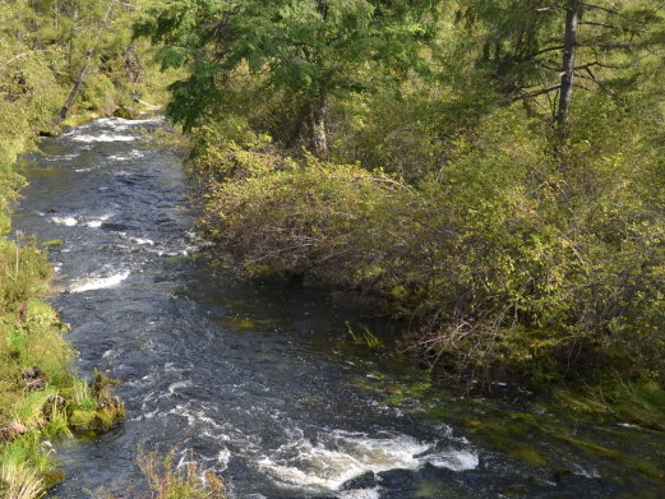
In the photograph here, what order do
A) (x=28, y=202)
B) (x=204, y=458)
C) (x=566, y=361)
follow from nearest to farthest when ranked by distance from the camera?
(x=204, y=458), (x=566, y=361), (x=28, y=202)

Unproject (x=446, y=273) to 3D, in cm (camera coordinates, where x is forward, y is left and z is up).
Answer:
(1429, -220, -48)

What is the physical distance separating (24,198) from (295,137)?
32.6 feet

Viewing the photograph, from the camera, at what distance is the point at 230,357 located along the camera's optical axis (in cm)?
1378

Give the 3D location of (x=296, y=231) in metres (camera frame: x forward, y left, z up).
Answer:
(17.60, 0.93, 0.45)

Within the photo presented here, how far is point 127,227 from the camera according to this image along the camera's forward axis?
21.7 m

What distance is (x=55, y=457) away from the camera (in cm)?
975

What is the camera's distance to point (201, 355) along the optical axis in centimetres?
1376

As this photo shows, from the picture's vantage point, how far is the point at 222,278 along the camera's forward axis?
18268mm

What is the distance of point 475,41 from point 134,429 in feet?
43.2

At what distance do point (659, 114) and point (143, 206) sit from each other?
16.0m

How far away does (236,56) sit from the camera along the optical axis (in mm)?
23981

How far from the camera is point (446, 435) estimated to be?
11.5 meters

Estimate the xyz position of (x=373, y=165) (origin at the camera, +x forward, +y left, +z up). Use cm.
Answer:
(2184, -120, 259)

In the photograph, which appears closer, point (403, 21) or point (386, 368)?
point (386, 368)

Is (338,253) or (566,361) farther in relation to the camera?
(338,253)

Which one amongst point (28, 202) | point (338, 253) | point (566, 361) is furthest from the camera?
point (28, 202)

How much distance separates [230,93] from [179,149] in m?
7.75

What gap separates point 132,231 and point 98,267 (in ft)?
11.8

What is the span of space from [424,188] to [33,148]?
13.1 metres

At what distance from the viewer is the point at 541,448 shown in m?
11.3

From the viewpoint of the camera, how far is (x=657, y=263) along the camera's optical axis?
12440 millimetres

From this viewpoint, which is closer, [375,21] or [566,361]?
[566,361]
